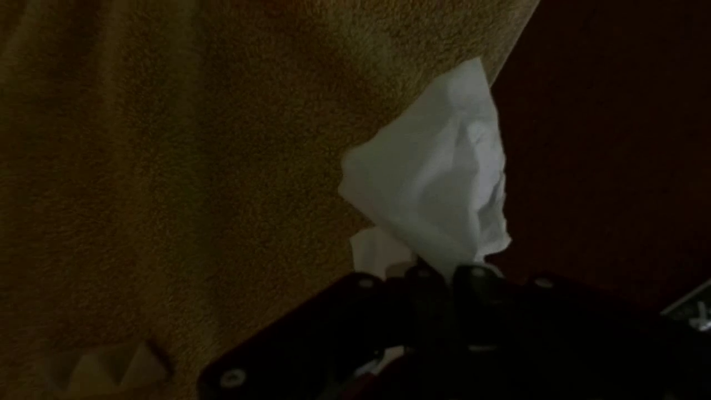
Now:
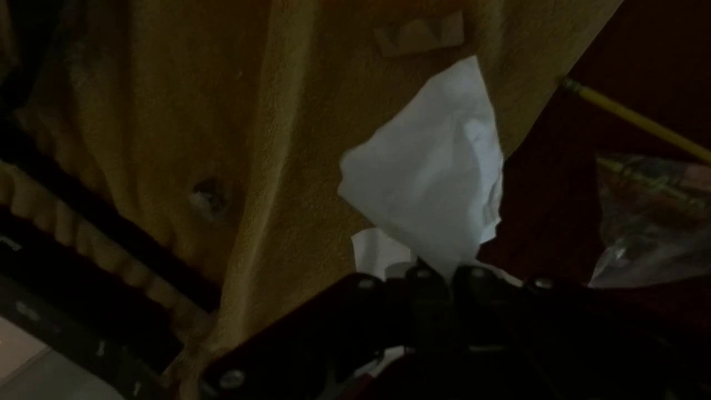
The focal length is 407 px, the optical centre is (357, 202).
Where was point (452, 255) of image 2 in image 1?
on the gripper
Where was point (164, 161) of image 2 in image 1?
out of view
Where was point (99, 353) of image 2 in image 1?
out of view
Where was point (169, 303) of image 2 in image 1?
out of view
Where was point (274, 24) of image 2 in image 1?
out of view
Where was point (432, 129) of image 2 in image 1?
moved
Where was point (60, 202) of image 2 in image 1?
out of view
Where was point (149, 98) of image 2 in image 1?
out of view
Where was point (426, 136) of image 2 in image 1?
moved
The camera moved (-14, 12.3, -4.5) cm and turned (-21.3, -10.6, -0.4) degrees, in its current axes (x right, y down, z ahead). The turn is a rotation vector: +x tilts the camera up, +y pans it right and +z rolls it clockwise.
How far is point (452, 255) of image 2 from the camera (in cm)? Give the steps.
Same point in image 1: it moves with the camera, so can't triangulate
Estimated depth ≈ 13.6 cm
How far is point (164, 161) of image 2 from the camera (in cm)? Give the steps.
Same point in image 1: out of view, so can't triangulate
Estimated depth ≈ 40.4 cm
